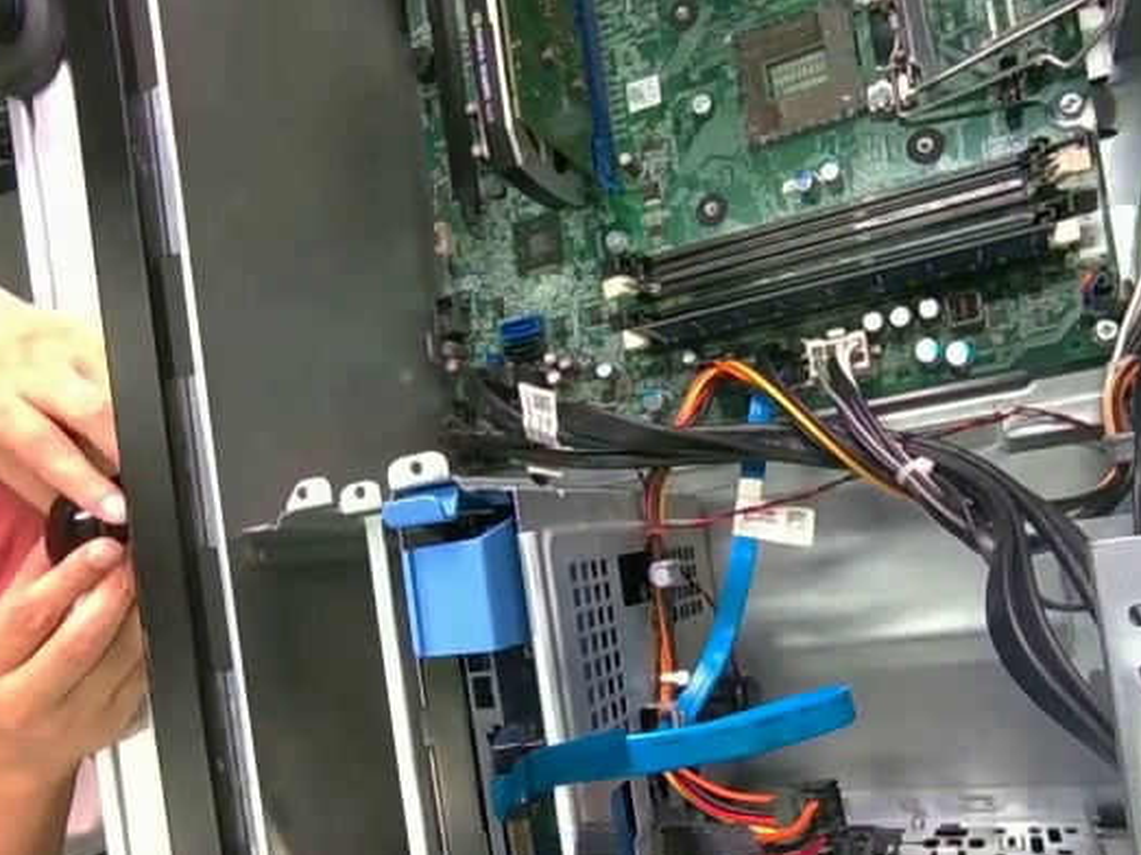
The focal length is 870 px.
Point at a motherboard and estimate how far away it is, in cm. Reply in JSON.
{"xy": [790, 182], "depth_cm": 30.7}
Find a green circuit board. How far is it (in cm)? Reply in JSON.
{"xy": [723, 114], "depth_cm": 31.7}
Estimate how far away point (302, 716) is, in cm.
25.9
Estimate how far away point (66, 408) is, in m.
0.41
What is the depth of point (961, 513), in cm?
23.3
